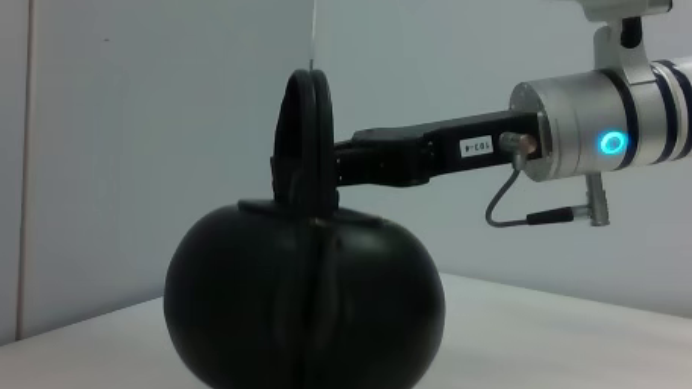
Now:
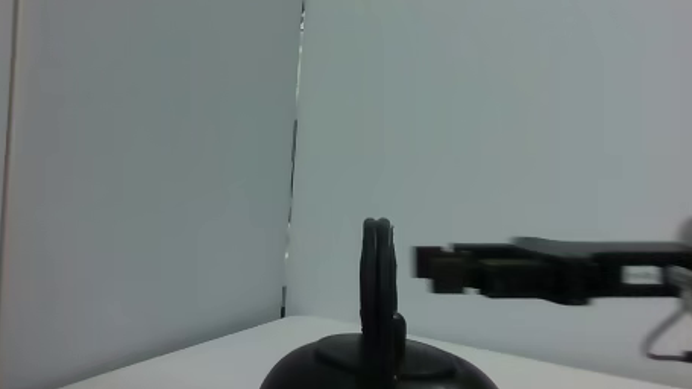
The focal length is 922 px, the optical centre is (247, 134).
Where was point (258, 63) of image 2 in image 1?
[274, 2]
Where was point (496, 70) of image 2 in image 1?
[514, 7]
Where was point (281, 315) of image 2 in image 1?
hidden
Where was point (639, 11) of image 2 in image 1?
out of view
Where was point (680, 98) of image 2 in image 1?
out of view
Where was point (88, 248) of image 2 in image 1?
[109, 186]
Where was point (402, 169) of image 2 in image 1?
[419, 108]
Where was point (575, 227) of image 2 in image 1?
hidden
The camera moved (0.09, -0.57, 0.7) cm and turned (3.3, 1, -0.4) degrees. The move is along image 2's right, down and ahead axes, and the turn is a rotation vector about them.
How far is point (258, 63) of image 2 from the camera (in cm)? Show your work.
Same point in image 1: (274, 2)
Lens distortion: small
Without the rotation = (274, 2) rotated by (-3.3, -1, 0.4) degrees = (259, 56)
Shift in y = 56 - 63 = -7 px, too small to triangulate
Estimated depth ≈ 88.6 cm
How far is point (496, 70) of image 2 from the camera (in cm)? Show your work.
Same point in image 1: (514, 7)
Lens distortion: small
Without the rotation = (514, 7) rotated by (-3.3, -1, 0.4) degrees = (496, 63)
Shift in y = 63 - 70 = -7 px, too small to triangulate
Estimated depth ≈ 86.5 cm
